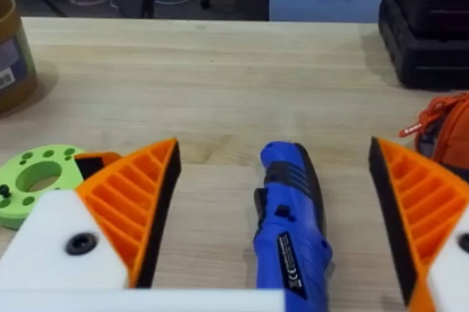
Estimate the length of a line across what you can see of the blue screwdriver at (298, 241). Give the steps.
Real size ≈ 5.3 cm
Endpoints: (253, 243), (327, 241)
Apparent size = √((327 - 253)² + (243 - 241)²) = 74 px
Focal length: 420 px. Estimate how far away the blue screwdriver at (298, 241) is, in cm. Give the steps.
Depth = focal length · real size / apparent size = 420 · 5.3 / 74 = 30.1 cm
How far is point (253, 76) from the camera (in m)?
0.523
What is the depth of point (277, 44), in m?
0.584
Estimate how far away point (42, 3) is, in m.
2.946
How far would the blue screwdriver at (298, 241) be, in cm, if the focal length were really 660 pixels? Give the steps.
Depth = focal length · real size / apparent size = 660 · 5.3 / 74 = 47.3 cm
